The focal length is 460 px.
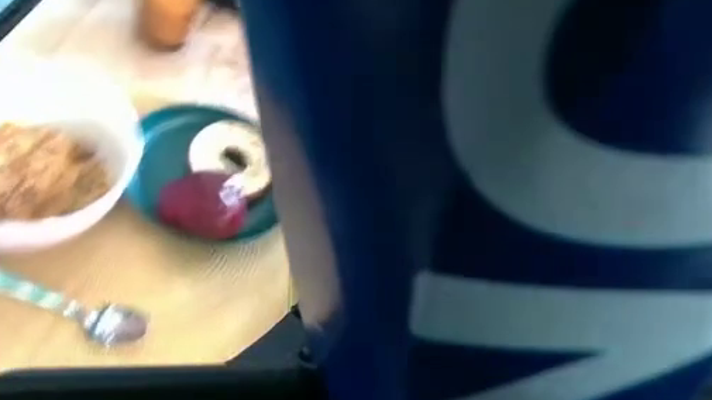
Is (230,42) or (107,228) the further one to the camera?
(230,42)

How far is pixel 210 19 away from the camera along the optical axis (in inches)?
28.30

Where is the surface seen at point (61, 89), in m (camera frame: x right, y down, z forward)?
(-0.288, -0.108, 0.447)

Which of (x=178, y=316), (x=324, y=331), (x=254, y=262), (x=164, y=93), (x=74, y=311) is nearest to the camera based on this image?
(x=324, y=331)

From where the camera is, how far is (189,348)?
1.417 feet

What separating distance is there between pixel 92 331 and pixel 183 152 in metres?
0.22

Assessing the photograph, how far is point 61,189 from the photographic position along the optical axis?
0.42 m

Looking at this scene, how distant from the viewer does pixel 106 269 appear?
1.439 feet

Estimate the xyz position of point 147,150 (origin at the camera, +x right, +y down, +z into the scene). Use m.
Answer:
(-0.235, -0.057, 0.518)

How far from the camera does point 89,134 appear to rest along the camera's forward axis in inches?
18.07

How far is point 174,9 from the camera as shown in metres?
0.59

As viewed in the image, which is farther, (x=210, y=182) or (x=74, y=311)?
(x=210, y=182)

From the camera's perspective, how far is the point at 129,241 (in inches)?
18.27

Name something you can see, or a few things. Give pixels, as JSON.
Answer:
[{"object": "blue cereal box", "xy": [519, 180]}]

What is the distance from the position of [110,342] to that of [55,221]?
0.12 metres

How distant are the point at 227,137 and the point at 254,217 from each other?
110mm

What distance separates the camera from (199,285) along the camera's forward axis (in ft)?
1.54

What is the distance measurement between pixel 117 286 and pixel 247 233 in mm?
135
